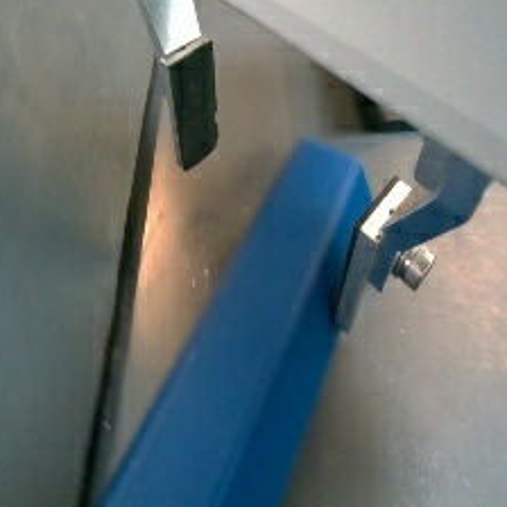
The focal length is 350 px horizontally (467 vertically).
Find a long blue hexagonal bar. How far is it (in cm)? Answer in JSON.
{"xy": [200, 487], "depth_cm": 9.3}
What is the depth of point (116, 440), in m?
0.14
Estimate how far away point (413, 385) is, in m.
0.15
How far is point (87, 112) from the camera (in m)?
0.19
